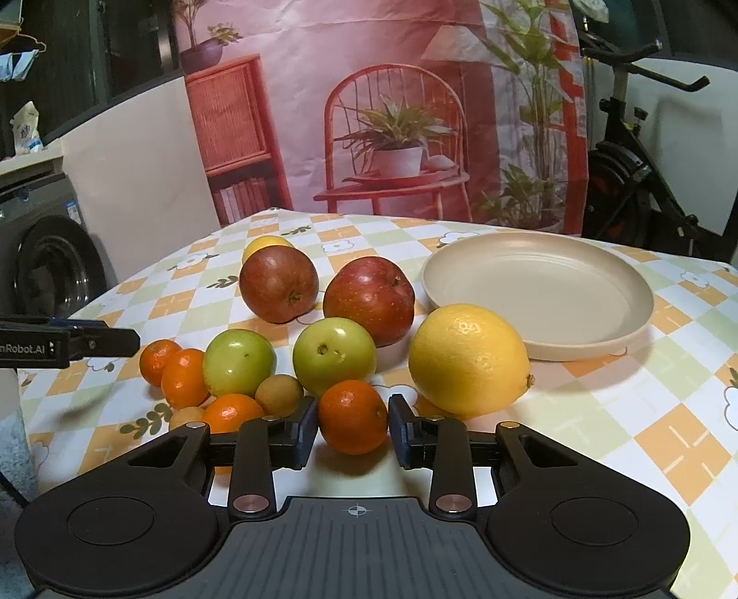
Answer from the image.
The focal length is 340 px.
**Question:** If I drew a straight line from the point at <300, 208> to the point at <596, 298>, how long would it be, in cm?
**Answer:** 81.7 cm

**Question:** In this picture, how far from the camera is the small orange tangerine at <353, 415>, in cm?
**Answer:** 13.2 cm

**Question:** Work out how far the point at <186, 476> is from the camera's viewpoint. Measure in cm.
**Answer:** 6.3 cm

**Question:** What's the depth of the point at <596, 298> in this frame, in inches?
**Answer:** 9.3 in

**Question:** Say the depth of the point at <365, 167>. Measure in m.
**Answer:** 0.885 m

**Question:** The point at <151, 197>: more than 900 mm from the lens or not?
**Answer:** yes

